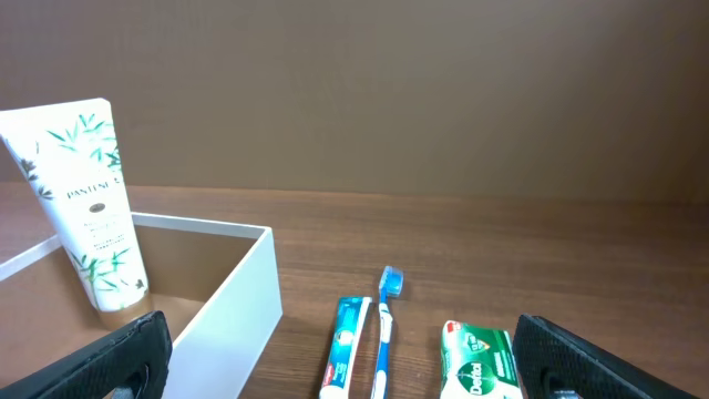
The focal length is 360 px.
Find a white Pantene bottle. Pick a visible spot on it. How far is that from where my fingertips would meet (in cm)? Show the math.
Where the fingertips would meet: pixel (350, 330), depth ≈ 9.5 cm
White Pantene bottle: pixel (58, 136), depth ≈ 27.5 cm
Ahead = object depth - fingertip depth = 27.5 - 9.5 = 18.0 cm
Right of the fingertips ≈ -22.7 cm
Down from the fingertips ≈ -8.2 cm
Total distance = sqrt(ahead^2 + right^2 + down^2) = sqrt(18.0^2 + (-22.7)^2 + (-8.2)^2) = 30.1 cm
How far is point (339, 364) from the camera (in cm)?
28.7
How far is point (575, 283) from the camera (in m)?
0.406
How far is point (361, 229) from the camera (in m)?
0.521
